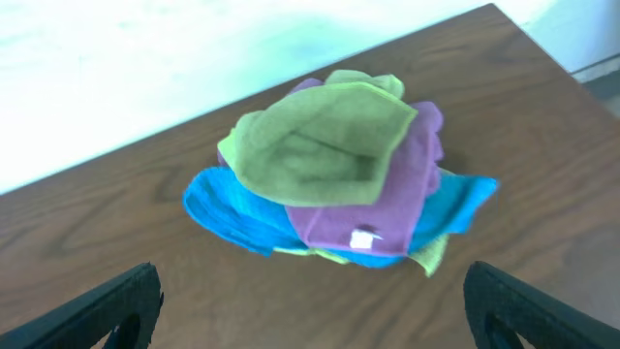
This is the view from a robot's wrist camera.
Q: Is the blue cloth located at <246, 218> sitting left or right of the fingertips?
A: Left.
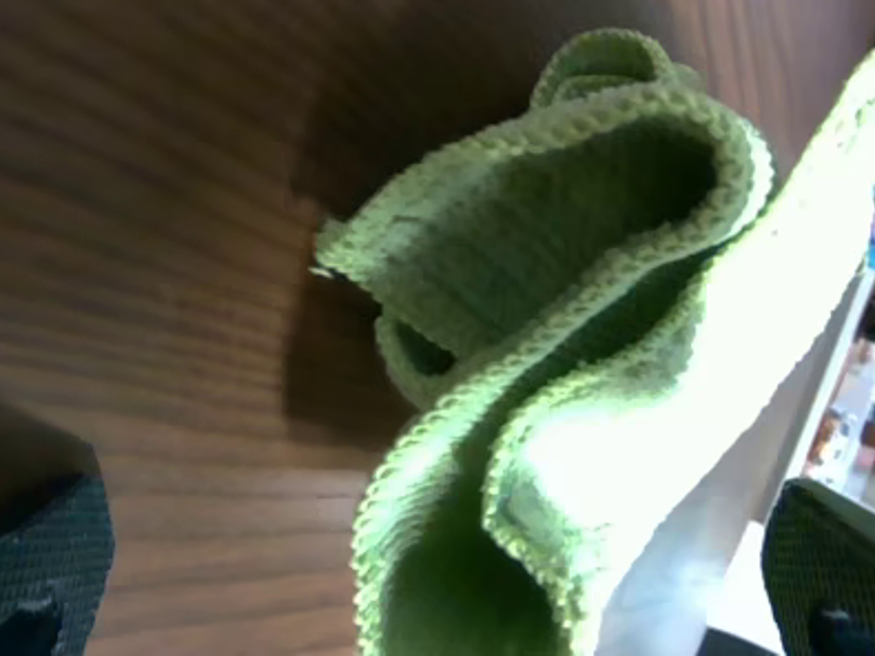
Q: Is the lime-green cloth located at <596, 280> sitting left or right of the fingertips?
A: Right.
